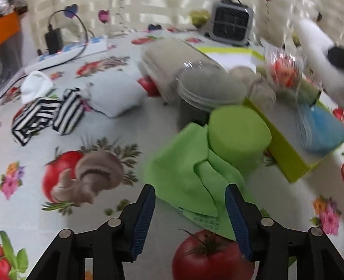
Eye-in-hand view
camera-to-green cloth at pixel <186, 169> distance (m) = 0.135
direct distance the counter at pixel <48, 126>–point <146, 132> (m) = 0.151
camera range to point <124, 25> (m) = 0.455
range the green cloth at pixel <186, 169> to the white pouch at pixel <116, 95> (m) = 0.122
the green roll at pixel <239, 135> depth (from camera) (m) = 0.119
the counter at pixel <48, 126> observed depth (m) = 0.205
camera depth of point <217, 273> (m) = 0.104
